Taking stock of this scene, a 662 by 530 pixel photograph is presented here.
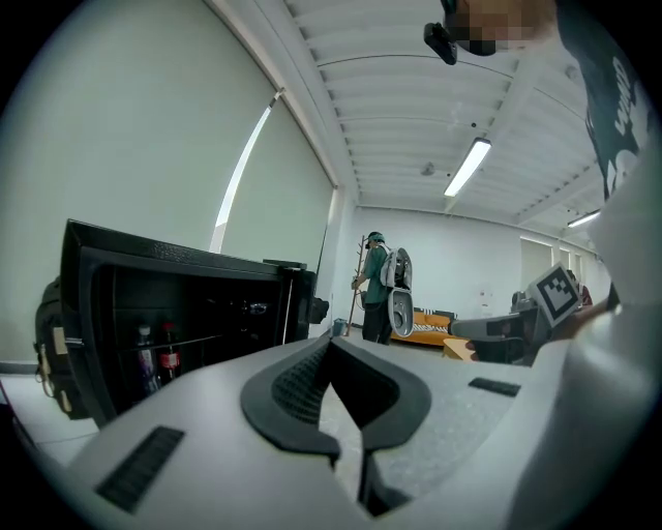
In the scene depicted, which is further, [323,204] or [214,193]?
[323,204]

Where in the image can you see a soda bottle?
[169, 352]

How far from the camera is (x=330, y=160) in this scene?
198.7cm

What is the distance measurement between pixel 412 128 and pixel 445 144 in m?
0.518

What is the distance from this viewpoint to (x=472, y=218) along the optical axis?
8.837 feet

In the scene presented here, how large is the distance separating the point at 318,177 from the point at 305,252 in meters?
1.040

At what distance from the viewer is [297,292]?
34.3 cm

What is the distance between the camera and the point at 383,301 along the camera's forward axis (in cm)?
152.2

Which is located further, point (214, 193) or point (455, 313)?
point (455, 313)

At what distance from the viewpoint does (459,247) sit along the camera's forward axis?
2739 mm

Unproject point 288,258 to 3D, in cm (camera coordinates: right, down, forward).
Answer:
(-44.1, -4.2, 161.8)

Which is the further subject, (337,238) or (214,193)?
(337,238)

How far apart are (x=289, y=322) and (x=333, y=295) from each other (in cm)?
229.6

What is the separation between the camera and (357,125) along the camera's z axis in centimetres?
157.9

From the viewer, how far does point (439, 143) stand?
58.67 inches

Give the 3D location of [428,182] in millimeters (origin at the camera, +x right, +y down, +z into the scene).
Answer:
(1796, -1444, 2370)

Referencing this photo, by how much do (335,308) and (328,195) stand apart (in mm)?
2008

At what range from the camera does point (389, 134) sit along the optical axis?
63.15 inches
